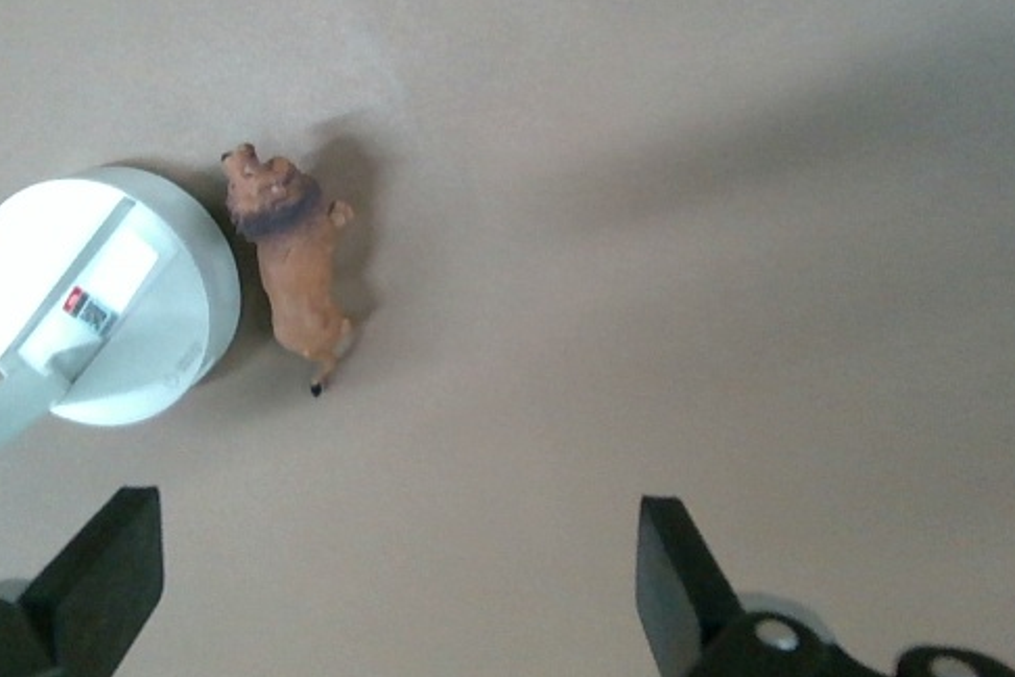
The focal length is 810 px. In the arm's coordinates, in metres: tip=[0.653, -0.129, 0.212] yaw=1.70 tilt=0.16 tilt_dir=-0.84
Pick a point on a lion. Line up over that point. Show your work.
Lion: at (295, 264)
Spot straight below the gripper: (490, 286)
Error right in the picture ≈ -0.072 m
Error up in the picture ≈ 0.022 m
Picture right, in the arm's axes = (cos(yaw), sin(yaw)) = (cos(1.70), sin(1.70)) = (-0.129, 0.992)
Picture up, in the arm's axes = (-sin(yaw), cos(yaw)) = (-0.992, -0.129)
Move = error right × picture right + error up × picture up = -0.072 × (-0.129, 0.992) + 0.022 × (-0.992, -0.129) = (-0.013, -0.074) m
Goal = tip + move = (0.653, -0.129) + (-0.013, -0.074) = (0.640, -0.203) m
Length of the move = √((-0.013)² + (-0.074)²) = 0.075 m
Lined up to begin with (within 0.02 m)? 0.075 ≥ 0.02, so no
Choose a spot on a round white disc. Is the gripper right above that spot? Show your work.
Round white disc: at (103, 295)
Spot straight below the gripper: (490, 286)
Error right in the picture ≈ -0.174 m
Error up in the picture ≈ 0.000 m
Picture right, in the arm's axes = (cos(yaw), sin(yaw)) = (cos(1.70), sin(1.70)) = (-0.129, 0.992)
Picture up, in the arm's axes = (-sin(yaw), cos(yaw)) = (-0.992, -0.129)
Move = error right × picture right + error up × picture up = -0.174 × (-0.129, 0.992) + 0.000 × (-0.992, -0.129) = (0.022, -0.173) m
Goal = tip + move = (0.653, -0.129) + (0.022, -0.173) = (0.675, -0.302) m
Length of the move = √(0.022² + (-0.173)²) = 0.174 m
Lined up (within 0.02 m)? 0.174 ≥ 0.02, so no
